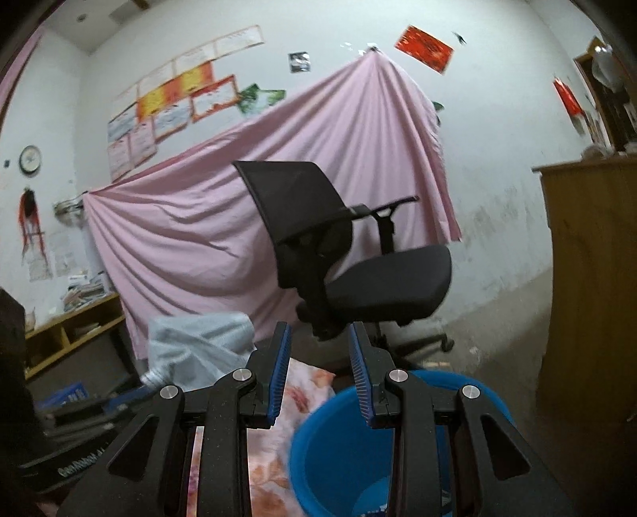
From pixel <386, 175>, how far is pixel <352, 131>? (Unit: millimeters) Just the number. 256
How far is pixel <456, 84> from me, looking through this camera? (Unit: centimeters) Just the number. 96.3
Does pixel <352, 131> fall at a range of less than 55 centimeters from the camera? No.
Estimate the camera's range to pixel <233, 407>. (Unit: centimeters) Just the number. 6.4
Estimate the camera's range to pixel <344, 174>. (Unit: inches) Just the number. 40.8
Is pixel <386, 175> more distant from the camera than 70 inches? No.
